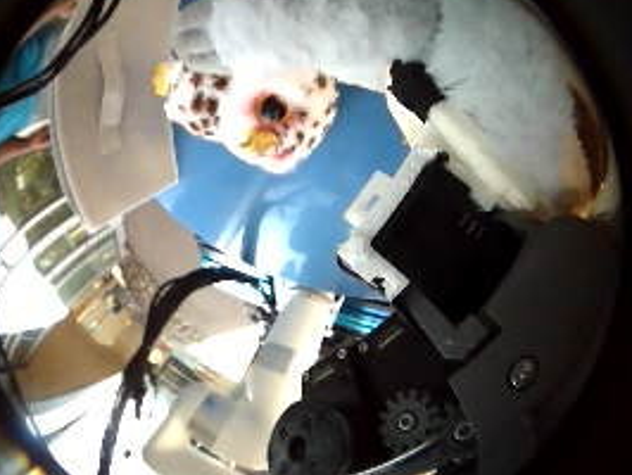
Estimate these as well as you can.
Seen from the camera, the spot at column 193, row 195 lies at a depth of 245 mm.
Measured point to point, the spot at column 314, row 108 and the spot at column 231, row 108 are 52 mm apart.
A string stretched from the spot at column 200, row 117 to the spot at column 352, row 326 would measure 455 mm.
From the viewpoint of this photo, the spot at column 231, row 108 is 87 mm away.
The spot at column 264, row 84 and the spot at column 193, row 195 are 240 mm apart.
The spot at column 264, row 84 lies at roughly 76 mm from the camera.
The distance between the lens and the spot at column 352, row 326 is 399 mm.
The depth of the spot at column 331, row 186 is 182 mm.
